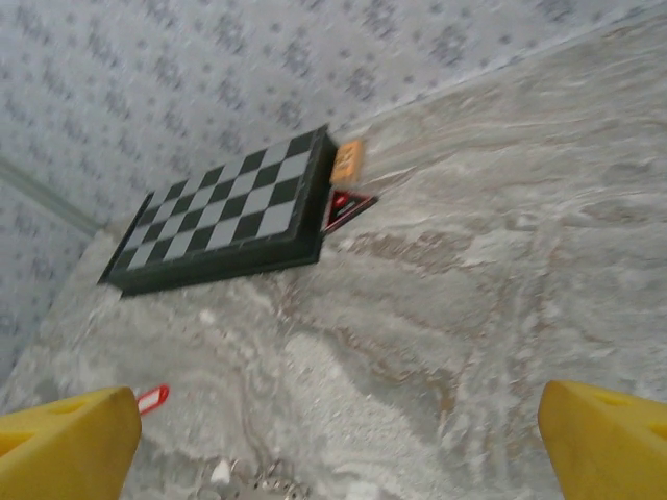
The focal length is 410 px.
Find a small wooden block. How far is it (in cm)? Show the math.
Location: (350, 153)
Opposite edges: (335, 159), (361, 165)
Apparent size = √((361 - 335)² + (165 - 159)²) = 27 px
Real size ≈ 3.3 cm
Depth = focal length · real size / apparent size = 410 · 3.3 / 27 = 50.1 cm
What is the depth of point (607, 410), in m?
0.07
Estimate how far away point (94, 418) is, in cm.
7.9
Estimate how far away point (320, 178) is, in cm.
46.0
